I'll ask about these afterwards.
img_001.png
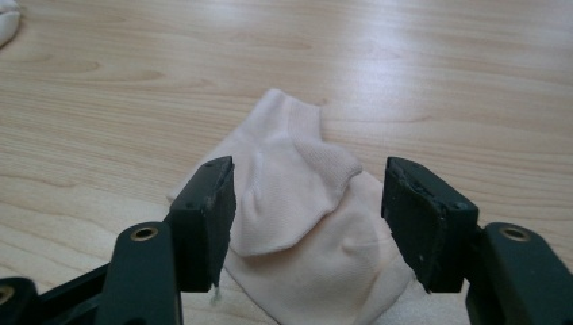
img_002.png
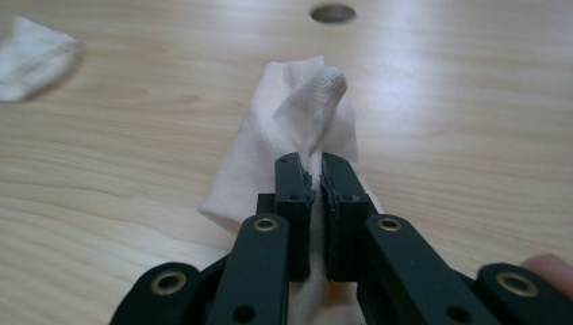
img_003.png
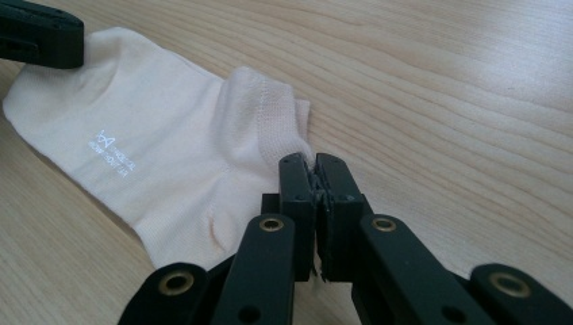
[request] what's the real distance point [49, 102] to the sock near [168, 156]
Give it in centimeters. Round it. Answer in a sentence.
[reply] As the crow flies, point [49, 102] to the sock near [168, 156] is 10 centimetres.
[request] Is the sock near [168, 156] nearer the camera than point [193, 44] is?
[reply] Yep
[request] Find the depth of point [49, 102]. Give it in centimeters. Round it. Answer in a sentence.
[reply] Seen from the camera, point [49, 102] lies at a depth of 17 centimetres.
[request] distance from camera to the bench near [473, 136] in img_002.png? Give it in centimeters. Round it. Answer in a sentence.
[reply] The bench near [473, 136] in img_002.png lies at roughly 20 centimetres from the camera.
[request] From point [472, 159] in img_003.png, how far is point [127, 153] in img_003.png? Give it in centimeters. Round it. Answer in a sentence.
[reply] As the crow flies, point [472, 159] in img_003.png to point [127, 153] in img_003.png is 16 centimetres.
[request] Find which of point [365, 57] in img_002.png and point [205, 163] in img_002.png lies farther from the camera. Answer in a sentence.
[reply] Between point [365, 57] in img_002.png and point [205, 163] in img_002.png, the greater distance from the camera belongs to point [365, 57] in img_002.png.
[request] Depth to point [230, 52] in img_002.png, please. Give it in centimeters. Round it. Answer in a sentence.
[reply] By my estimate, point [230, 52] in img_002.png is 28 centimetres from the camera.
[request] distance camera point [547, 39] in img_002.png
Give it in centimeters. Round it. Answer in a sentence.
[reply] Point [547, 39] in img_002.png has a depth from the camera of 27 centimetres.
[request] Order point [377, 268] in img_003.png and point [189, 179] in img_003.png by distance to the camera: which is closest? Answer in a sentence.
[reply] Of point [377, 268] in img_003.png and point [189, 179] in img_003.png, the one in front from the camera's view is point [377, 268] in img_003.png.
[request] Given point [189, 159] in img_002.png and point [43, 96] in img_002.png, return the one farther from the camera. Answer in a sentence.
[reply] Between point [189, 159] in img_002.png and point [43, 96] in img_002.png, the object deeper in the scene is point [43, 96] in img_002.png.
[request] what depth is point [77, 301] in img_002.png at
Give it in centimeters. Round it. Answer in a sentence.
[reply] From where the picture was taken, point [77, 301] in img_002.png is about 14 centimetres away.
